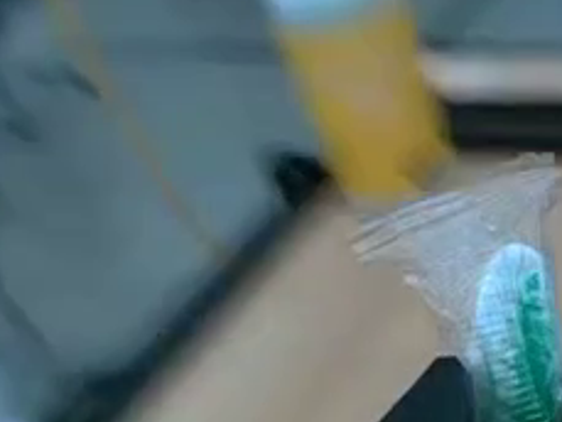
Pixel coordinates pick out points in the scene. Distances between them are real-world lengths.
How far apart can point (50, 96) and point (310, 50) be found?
3.46 metres

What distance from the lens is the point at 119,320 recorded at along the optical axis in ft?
7.54

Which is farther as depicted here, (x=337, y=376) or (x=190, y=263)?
(x=190, y=263)

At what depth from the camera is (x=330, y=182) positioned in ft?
2.57

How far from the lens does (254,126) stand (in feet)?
9.77

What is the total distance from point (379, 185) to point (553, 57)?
0.912 ft

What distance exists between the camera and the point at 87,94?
380.0cm

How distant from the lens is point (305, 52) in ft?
2.10

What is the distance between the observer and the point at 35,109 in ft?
12.65

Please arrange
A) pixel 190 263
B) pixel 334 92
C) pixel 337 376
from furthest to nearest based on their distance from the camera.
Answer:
pixel 190 263 → pixel 334 92 → pixel 337 376

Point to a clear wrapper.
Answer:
(509, 312)

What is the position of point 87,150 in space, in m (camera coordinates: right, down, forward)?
(-0.725, -0.229, 3.304)

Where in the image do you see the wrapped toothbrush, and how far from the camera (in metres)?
(516, 410), 0.104 metres

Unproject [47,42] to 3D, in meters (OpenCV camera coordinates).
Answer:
(-1.123, -0.832, 4.303)

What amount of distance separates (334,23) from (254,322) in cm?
24.8

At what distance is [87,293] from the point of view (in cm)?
247.7

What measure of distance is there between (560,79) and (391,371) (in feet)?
1.27

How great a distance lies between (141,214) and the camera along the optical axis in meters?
2.74
